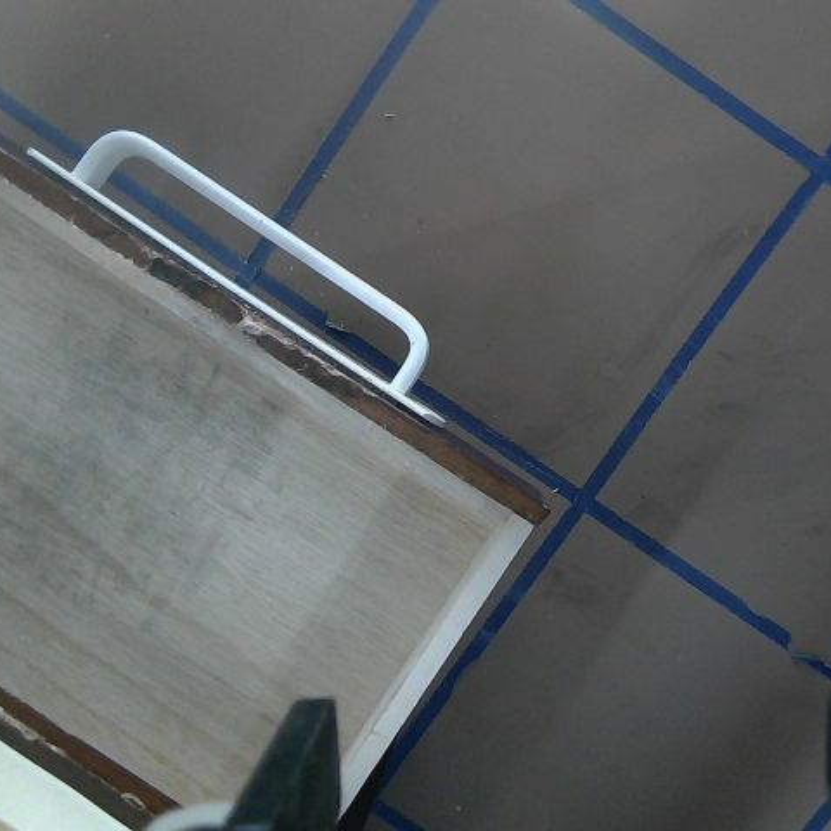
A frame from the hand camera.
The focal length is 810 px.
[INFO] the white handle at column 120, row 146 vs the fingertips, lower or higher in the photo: higher
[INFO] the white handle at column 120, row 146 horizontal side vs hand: left
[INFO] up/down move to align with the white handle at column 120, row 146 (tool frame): up 6 in
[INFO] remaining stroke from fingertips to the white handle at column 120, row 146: 7 in
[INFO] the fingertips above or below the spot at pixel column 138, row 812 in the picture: above
